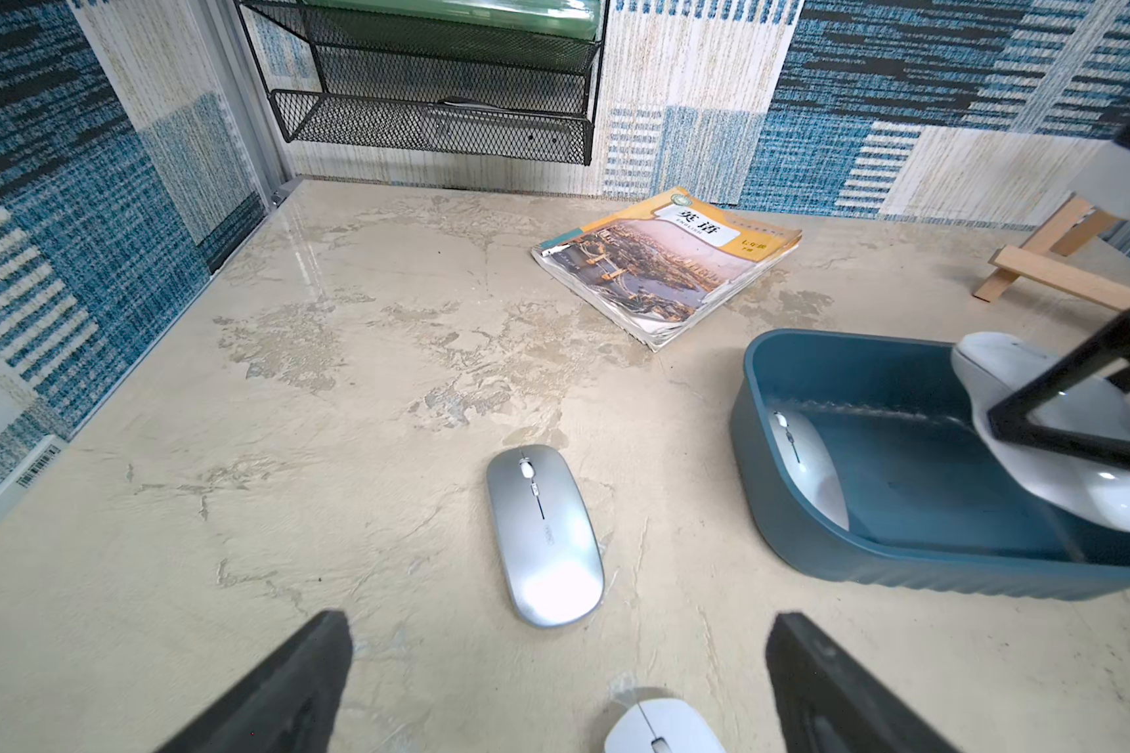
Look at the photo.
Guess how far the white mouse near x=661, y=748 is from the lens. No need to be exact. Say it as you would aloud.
twenty centimetres

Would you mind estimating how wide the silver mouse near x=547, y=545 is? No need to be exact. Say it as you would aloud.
five centimetres

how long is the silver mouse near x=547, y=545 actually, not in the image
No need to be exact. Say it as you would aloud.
ten centimetres

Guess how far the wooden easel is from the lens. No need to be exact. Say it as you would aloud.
forty-five centimetres

